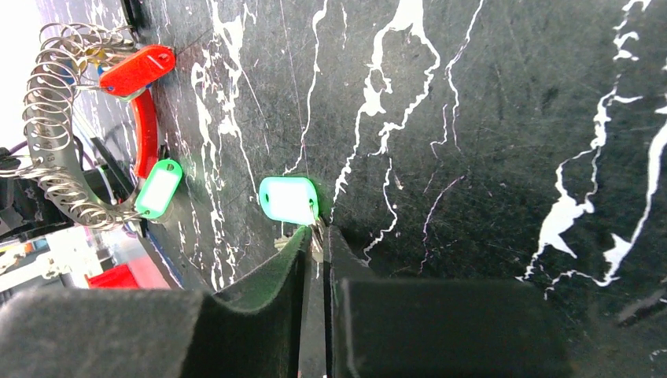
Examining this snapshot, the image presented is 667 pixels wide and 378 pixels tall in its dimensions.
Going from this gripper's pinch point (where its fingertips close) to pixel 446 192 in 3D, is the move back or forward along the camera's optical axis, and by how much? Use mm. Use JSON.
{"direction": "back", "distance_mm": 44}

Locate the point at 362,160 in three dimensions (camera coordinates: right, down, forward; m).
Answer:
(0.010, -0.012, 0.126)

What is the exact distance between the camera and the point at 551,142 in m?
0.080

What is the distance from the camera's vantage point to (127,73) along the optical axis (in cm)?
20.9

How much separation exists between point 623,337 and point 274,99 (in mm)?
143

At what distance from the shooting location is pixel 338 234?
0.420 feet

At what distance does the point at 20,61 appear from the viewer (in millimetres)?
581

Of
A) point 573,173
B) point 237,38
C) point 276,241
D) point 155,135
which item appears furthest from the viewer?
point 155,135

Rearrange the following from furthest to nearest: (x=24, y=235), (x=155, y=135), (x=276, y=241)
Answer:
1. (x=24, y=235)
2. (x=155, y=135)
3. (x=276, y=241)

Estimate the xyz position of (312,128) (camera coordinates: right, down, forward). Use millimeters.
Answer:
(-9, -26, 141)

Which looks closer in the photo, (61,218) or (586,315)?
(586,315)

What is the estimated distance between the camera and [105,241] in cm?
92.2

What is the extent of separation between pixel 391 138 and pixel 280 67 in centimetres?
6.2

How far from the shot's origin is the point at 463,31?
0.086 metres

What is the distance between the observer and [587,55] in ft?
0.230

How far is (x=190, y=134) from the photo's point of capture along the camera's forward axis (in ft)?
0.783

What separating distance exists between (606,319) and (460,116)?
0.062 m

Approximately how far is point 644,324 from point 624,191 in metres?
0.032

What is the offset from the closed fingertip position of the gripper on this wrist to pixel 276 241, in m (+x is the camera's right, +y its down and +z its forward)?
(-0.025, 0.010, 0.045)

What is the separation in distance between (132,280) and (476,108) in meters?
0.831

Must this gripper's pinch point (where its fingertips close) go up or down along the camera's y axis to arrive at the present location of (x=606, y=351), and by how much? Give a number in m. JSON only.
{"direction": "down", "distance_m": 0.023}

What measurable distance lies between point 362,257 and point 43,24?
66.6 cm

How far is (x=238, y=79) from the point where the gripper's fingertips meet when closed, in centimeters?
8.7

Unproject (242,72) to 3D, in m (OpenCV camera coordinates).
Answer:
(-0.045, -0.059, 0.166)

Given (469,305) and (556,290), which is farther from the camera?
(556,290)

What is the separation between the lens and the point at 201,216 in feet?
0.910

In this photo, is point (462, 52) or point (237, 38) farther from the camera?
point (237, 38)
